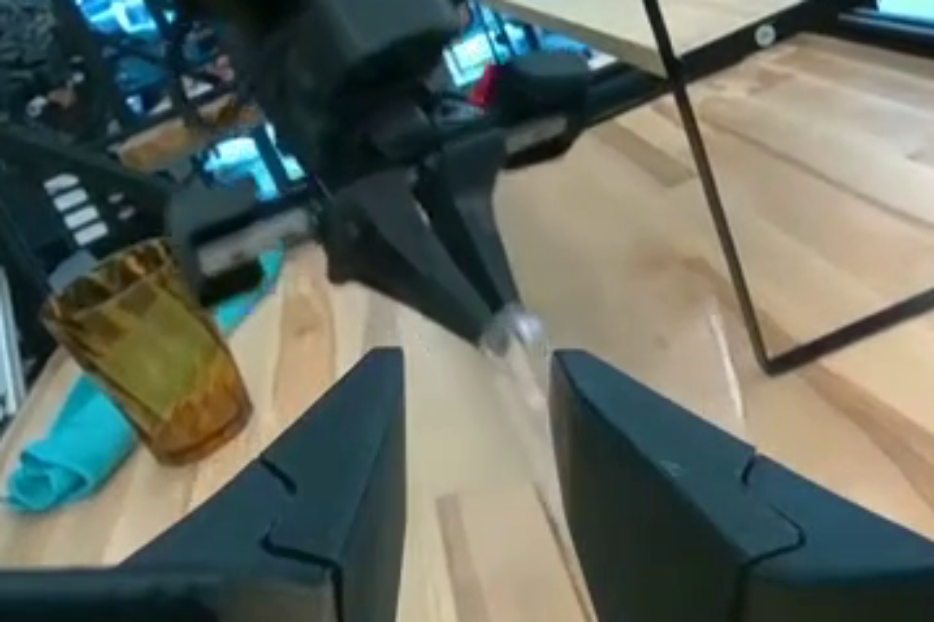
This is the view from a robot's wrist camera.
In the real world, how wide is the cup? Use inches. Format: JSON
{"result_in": 2.7}
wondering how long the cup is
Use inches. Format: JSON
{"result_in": 5.0}
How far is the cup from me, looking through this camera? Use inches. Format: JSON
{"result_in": 18.1}
